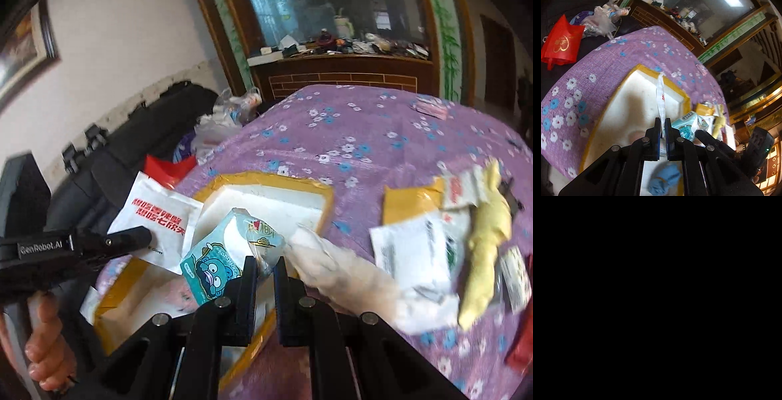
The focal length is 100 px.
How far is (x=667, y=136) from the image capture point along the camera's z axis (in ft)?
0.283

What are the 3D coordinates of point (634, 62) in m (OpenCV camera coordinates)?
(-0.077, -0.102, 0.259)

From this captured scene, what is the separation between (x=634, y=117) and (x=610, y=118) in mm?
50

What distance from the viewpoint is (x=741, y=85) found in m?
2.719

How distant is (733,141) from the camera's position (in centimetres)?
49.0

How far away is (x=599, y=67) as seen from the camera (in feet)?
0.579

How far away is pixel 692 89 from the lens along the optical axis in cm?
40.8

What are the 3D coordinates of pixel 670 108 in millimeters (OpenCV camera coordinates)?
(25, 29, 267)

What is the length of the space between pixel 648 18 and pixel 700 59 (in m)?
0.974

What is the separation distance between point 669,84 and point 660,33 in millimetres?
450

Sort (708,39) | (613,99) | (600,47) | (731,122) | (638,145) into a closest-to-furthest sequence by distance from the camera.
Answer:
(638,145) < (613,99) < (600,47) < (708,39) < (731,122)

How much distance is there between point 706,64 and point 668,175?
5.010 ft

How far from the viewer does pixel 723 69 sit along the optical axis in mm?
4083

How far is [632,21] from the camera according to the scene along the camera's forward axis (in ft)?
2.855

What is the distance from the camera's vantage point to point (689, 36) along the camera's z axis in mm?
981

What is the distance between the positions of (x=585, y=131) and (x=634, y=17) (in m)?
1.371

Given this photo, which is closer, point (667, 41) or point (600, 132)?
point (600, 132)

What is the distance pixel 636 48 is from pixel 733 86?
12.352ft

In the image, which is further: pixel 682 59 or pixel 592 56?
pixel 682 59

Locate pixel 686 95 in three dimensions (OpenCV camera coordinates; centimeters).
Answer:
(7.5, -0.6, 27.9)

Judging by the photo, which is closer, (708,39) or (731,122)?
(708,39)

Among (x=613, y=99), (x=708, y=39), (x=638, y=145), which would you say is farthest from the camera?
(x=708, y=39)

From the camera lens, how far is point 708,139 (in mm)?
152
